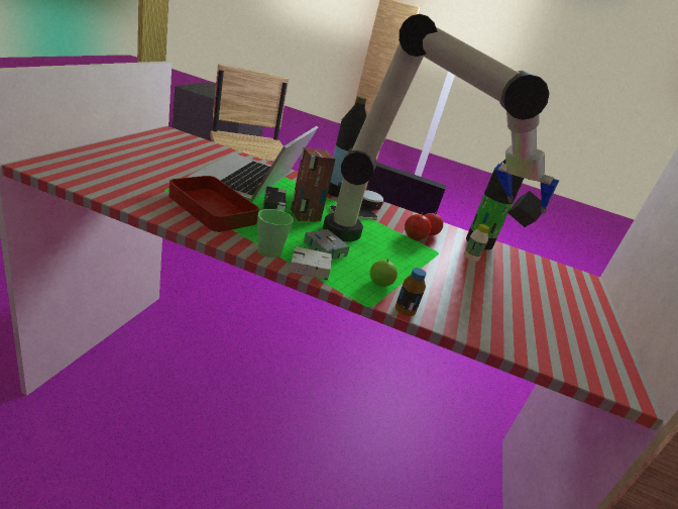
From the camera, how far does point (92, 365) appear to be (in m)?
1.666

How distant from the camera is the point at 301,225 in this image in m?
1.229

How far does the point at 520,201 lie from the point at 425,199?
5.113ft

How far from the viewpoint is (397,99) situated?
1047 millimetres

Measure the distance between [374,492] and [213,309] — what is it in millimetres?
1054

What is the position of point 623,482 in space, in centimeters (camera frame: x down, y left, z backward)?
(47.5, -59.3, -93.5)

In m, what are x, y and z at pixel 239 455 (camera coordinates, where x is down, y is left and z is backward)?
(0.649, 0.320, -1.482)

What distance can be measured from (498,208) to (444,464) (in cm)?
94.6

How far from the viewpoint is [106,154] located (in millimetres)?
1339

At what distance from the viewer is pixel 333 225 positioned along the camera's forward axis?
3.922 feet

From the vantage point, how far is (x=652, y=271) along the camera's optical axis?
3.645ft

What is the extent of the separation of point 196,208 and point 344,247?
0.373 meters

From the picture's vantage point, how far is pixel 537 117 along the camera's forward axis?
90.9 centimetres

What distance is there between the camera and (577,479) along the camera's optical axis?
3.629 feet

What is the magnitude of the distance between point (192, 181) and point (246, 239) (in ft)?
0.912

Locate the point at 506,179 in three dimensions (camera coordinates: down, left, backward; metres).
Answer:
(-0.184, -0.409, -1.097)

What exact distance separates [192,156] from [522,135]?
39.95 inches

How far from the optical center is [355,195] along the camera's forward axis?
3.824 feet
